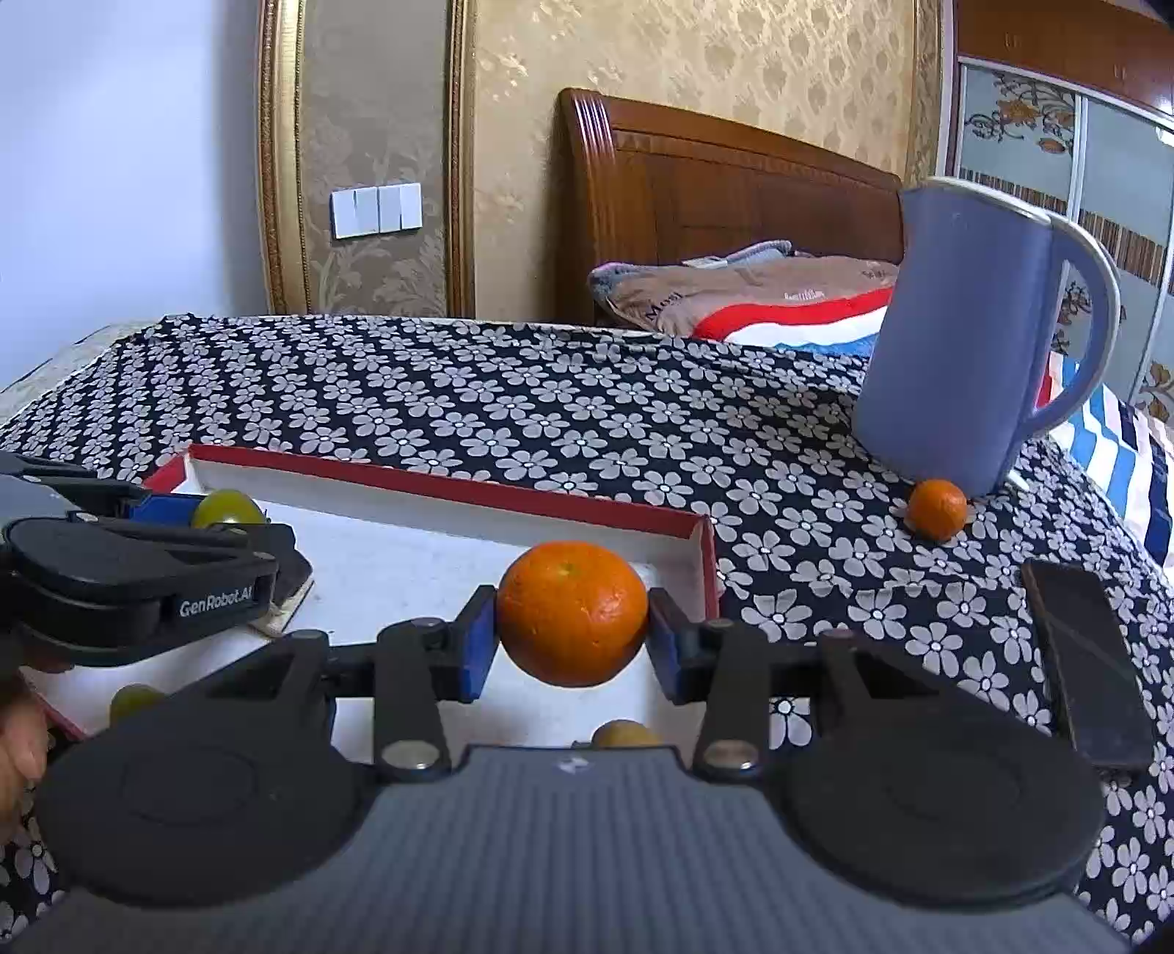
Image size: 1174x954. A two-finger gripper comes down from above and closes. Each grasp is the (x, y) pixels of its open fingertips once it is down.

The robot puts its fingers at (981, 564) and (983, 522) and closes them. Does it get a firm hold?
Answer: No

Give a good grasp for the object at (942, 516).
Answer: [[886, 492], [982, 541]]

